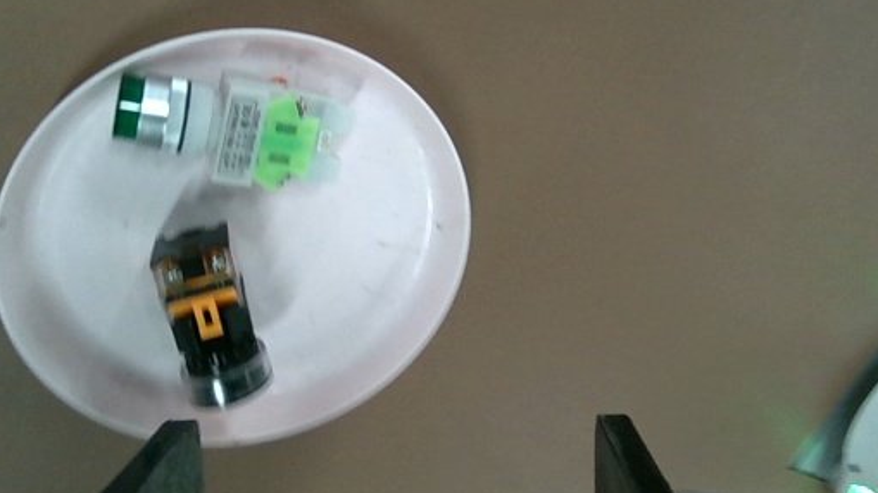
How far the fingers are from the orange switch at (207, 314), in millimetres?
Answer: About 119 millimetres from the orange switch at (207, 314).
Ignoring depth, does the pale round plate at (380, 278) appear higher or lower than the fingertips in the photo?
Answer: In the photo, the pale round plate at (380, 278) appears higher than the fingertips.
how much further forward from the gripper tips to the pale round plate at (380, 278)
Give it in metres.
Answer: Close to 0.154 metres.
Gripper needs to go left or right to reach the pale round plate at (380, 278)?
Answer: The pale round plate at (380, 278)? left.
